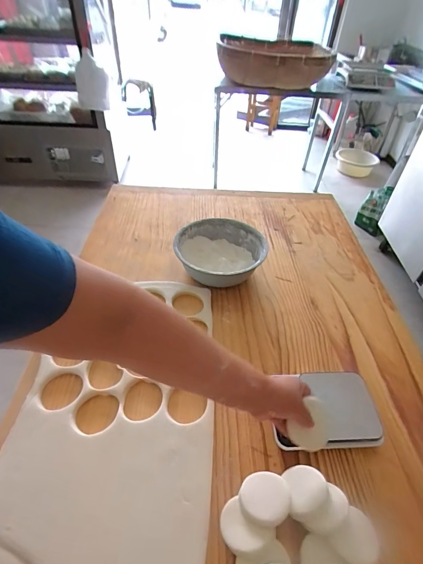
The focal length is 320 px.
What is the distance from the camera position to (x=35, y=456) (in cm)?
46.6

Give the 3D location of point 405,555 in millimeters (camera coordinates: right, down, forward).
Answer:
(255, 359, 410)

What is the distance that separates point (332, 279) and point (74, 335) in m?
0.652

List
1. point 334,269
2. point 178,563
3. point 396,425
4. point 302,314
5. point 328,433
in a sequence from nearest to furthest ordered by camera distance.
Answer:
point 178,563, point 328,433, point 396,425, point 302,314, point 334,269

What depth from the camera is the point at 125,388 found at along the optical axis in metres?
0.556

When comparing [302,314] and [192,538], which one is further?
[302,314]

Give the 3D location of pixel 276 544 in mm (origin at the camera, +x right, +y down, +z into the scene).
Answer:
(83, 335, 403)

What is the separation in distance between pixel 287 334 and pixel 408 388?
0.778ft

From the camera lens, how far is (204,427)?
1.665 ft

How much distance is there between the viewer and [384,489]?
46.6cm

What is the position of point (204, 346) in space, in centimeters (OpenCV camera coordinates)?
(-0.7, 6.8, 33.9)

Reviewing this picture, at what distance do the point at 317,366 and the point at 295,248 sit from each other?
39.4 centimetres

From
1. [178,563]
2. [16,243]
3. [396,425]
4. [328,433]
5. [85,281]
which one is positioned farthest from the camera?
[396,425]

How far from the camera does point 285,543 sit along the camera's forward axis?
41.0cm

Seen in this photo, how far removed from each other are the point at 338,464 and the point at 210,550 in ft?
0.725

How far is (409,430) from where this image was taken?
0.542 metres

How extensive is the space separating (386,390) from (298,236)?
47.7 cm

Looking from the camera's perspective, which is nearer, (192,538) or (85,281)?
(85,281)

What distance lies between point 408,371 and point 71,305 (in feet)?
2.010

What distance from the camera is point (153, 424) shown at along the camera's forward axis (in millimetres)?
507

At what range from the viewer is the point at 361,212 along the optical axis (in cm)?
218.8

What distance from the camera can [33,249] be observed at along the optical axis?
23.5 centimetres

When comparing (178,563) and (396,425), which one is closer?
(178,563)
